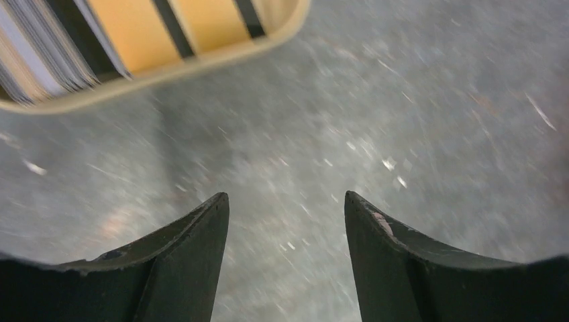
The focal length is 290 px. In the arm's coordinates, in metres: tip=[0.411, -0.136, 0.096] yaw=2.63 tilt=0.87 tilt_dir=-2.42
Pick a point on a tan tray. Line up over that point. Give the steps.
Tan tray: pixel (281, 26)
Where the gripper would land: (247, 178)
Error right in the picture ≈ 0.018 m
Error up in the picture ≈ 0.105 m
Picture right, in the arm's axes = (cos(yaw), sin(yaw)) = (cos(2.63), sin(2.63)) = (-0.872, 0.490)
Picture up, in the arm's axes = (-sin(yaw), cos(yaw)) = (-0.490, -0.872)
Move = error right × picture right + error up × picture up = 0.018 × (-0.872, 0.490) + 0.105 × (-0.490, -0.872) = (-0.067, -0.083) m
New position = tip + move = (0.411, -0.136) + (-0.067, -0.083) = (0.344, -0.219) m
Length of the move = √((-0.067)² + (-0.083)²) = 0.107 m
Already lined up (within 0.02 m)? 0.107 ≥ 0.02, so no
